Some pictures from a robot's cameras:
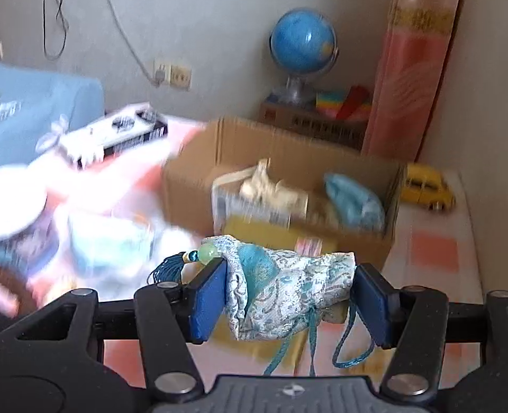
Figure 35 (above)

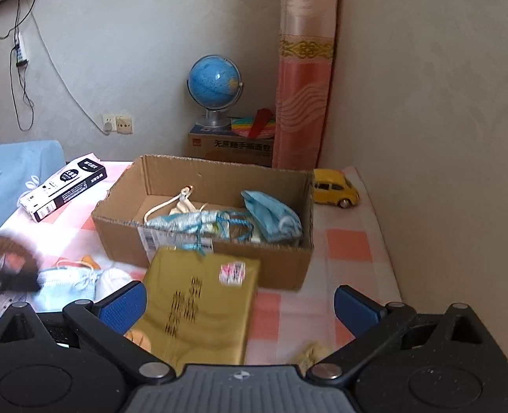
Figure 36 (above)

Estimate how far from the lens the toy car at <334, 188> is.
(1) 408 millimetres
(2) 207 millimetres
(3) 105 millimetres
(1) 408 millimetres

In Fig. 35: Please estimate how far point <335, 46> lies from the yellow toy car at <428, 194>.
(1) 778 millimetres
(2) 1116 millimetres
(1) 778 millimetres

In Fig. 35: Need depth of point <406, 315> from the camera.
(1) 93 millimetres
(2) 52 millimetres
(1) 93 millimetres

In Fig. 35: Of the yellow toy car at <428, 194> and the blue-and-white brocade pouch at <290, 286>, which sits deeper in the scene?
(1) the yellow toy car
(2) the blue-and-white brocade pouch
(1) the yellow toy car

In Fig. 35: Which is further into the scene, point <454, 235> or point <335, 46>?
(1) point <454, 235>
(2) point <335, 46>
(2) point <335, 46>

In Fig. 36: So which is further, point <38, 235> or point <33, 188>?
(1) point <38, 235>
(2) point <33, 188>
(2) point <33, 188>

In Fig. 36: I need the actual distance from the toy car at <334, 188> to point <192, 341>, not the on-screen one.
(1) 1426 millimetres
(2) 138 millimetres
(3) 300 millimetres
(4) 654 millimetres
(3) 300 millimetres

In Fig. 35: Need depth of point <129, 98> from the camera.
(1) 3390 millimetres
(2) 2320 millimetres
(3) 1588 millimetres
(3) 1588 millimetres

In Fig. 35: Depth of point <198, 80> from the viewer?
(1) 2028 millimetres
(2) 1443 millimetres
(2) 1443 millimetres

